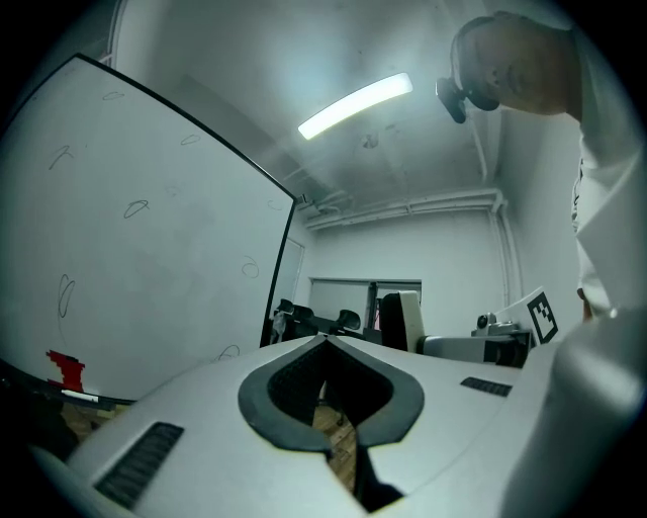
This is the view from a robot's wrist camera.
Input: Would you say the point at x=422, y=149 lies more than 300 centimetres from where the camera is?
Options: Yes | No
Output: No
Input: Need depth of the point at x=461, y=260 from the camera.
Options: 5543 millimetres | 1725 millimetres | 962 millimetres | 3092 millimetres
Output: 1725 millimetres
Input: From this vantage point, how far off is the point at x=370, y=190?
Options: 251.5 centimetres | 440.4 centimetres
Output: 251.5 centimetres
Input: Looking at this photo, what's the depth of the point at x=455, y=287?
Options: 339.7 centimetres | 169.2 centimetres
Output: 169.2 centimetres
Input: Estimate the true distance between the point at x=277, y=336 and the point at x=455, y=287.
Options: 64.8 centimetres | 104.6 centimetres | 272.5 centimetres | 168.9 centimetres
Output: 272.5 centimetres
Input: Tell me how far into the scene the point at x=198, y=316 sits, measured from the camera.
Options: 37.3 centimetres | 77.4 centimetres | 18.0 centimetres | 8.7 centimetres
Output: 37.3 centimetres
